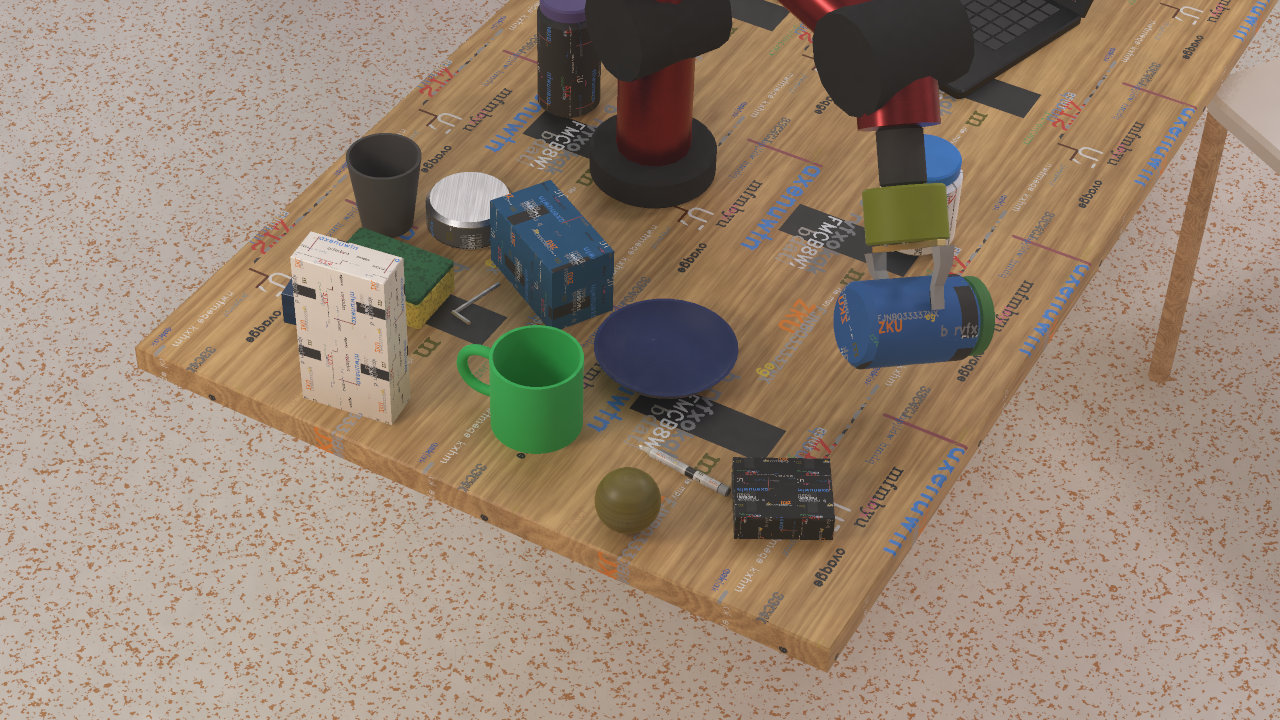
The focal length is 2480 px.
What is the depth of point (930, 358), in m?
2.16
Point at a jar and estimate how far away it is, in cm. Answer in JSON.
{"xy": [910, 322], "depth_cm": 212.8}
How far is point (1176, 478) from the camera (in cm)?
310.0
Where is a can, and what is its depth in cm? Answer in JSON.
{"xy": [463, 209], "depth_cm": 237.7}
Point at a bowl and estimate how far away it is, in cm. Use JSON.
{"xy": [666, 348], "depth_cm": 228.6}
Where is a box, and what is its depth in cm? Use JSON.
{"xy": [551, 255], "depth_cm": 227.1}
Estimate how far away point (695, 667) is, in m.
2.85
